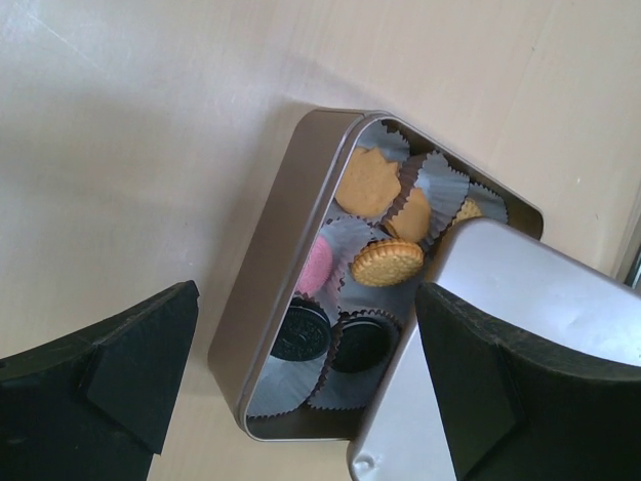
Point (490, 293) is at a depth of 22.2 cm.
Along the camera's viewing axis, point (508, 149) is 32.7 cm out.
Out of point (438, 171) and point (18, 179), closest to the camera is point (18, 179).
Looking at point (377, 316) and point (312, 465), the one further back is point (312, 465).
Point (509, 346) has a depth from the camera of 8.4 cm.
